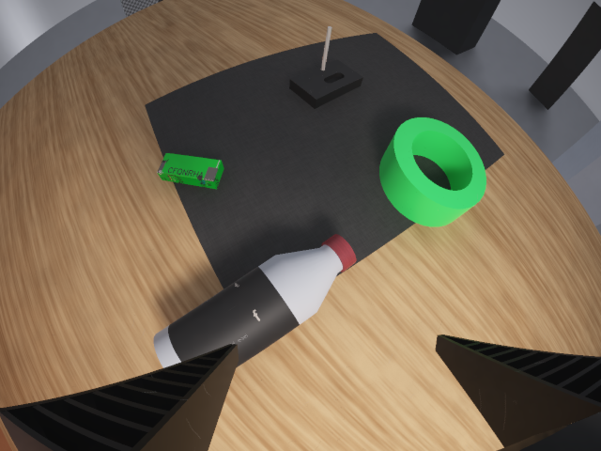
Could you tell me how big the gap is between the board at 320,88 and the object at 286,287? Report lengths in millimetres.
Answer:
179
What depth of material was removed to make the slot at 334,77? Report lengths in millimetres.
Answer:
7
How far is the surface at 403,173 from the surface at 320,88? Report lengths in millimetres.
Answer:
162
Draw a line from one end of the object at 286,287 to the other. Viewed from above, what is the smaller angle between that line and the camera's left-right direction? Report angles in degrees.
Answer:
36
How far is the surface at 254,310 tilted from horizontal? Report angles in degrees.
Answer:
4
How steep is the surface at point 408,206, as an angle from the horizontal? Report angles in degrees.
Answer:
90
